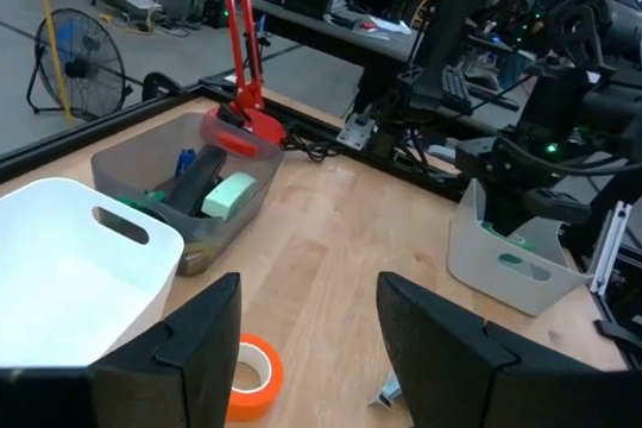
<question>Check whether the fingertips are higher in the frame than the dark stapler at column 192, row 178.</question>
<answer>No.</answer>
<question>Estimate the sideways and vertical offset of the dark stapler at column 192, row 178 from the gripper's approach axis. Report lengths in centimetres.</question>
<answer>To center the dark stapler at column 192, row 178 on the tool axis, the gripper moves 10 centimetres to the left and 5 centimetres down.</answer>
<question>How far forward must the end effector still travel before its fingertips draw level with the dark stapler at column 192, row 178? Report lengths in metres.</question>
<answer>Approximately 0.32 metres.</answer>
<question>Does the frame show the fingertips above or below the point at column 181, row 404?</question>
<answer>The fingertips appear above the point at column 181, row 404 in the frame.</answer>
